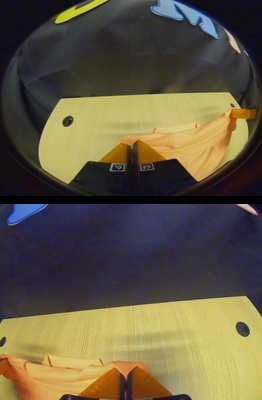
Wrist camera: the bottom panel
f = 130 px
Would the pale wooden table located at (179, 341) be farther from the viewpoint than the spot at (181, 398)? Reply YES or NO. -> YES
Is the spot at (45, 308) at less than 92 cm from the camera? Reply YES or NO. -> YES
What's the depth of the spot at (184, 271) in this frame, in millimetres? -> About 294 mm
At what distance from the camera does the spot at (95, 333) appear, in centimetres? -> About 31.0 cm
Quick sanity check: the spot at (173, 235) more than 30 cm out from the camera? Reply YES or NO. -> NO
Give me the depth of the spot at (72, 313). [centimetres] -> About 38.4 cm
